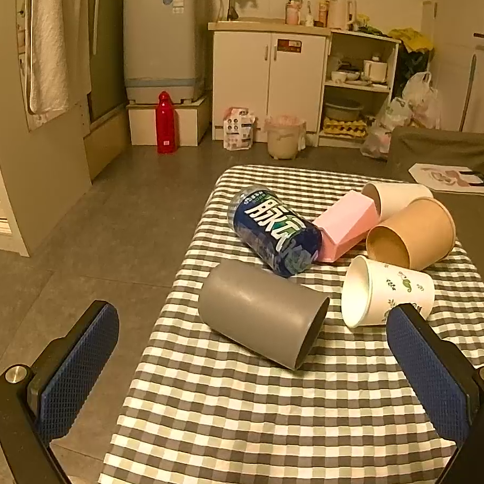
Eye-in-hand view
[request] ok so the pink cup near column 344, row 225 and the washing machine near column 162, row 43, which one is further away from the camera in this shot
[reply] The washing machine
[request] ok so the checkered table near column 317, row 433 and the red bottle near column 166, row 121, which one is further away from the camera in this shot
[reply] The red bottle
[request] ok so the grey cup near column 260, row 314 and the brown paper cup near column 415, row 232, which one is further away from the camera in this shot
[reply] The brown paper cup
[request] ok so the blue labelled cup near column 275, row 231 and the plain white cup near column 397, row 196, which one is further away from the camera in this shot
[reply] The plain white cup
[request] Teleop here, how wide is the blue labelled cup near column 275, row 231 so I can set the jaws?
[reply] 2.5 inches
